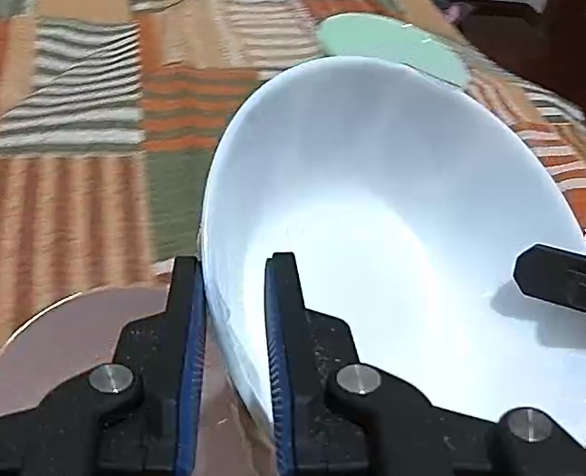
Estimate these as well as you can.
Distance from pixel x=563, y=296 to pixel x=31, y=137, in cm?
The distance of pixel x=31, y=137 from pixel x=563, y=296 is about 38.9 centimetres.

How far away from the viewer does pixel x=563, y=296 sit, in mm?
In this image, the depth of pixel x=563, y=296 is roughly 179 millimetres.

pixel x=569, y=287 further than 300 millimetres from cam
nope

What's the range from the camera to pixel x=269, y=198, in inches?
The z-distance from the camera to pixel x=269, y=198 is 6.8 inches.

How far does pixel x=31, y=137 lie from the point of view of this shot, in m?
The distance between the lens and pixel x=31, y=137 is 0.403 metres.

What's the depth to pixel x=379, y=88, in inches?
Measured from the camera, pixel x=379, y=88 is 6.9 inches away.

